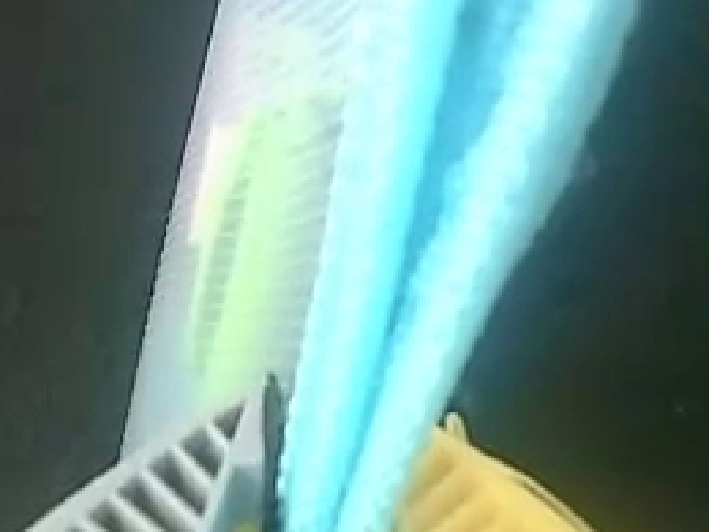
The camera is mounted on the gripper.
measured depth of the spot at pixel (647,165): 28.1 centimetres
deeper object, the spot at pixel (661,527) vs the spot at pixel (72,31): The spot at pixel (72,31)
the spot at pixel (661,214) observed depth: 27.4 centimetres
distance from the spot at pixel (72,31) to the spot at pixel (647,165): 16.4 centimetres
the spot at pixel (674,486) distance from lens: 24.4 centimetres
the spot at pixel (655,246) depth: 27.0 centimetres
the spot at pixel (42,99) camera range: 33.5 centimetres
range the spot at pixel (661,527) to the spot at pixel (655,246): 6.3 centimetres
